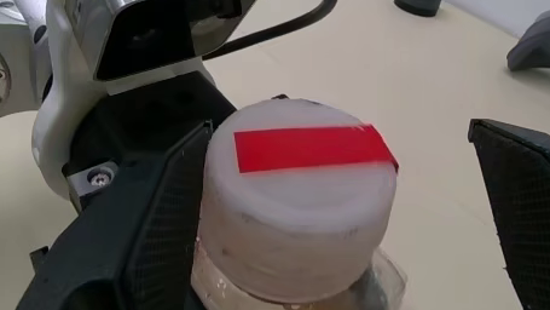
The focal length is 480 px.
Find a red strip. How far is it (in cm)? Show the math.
Pixel: (279, 149)
Edge pixels: (236, 150), (387, 146)
Apparent span = √((387 − 236)² + (150 − 146)²) = 151 px
Actual span ≈ 3.4 cm
Distance from the camera = focal length × actual span ÷ apparent span = 480 × 3.4 ÷ 151 = 10.8 cm
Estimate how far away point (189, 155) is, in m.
0.088
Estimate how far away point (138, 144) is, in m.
0.143
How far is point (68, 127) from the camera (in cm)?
15.9
